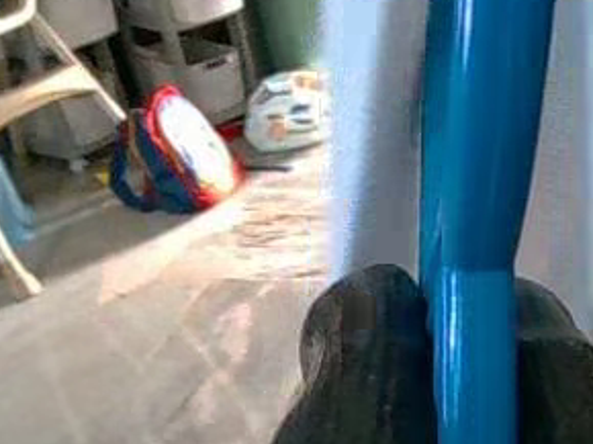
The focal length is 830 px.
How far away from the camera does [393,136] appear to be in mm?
102

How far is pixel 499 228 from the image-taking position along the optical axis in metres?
0.07

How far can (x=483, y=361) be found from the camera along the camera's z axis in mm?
67

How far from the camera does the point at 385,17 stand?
98mm

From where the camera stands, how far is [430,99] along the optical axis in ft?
0.29

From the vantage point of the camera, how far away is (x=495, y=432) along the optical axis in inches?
2.52

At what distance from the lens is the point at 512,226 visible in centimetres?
7.2

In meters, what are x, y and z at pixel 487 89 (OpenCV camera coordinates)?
(0.017, -0.011, 0.072)

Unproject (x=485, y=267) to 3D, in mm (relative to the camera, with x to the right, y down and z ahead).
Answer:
(17, 4, 71)

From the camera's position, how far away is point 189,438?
1.27 meters

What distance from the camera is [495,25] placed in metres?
0.07
